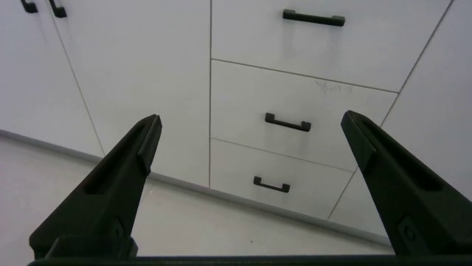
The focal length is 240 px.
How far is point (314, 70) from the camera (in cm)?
46.1
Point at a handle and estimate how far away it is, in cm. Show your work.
Location: (336, 21)
Endpoints: (282, 14), (345, 22)
Size in pixels = √((345 - 282)² + (22 - 14)²) = 64 px
Physical size ≈ 10.0 cm
Distance from the camera = focal length · physical size / size in pixels = 240 · 10.0 / 64 = 37.5 cm
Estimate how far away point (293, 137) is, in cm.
56.2
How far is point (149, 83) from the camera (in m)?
0.591
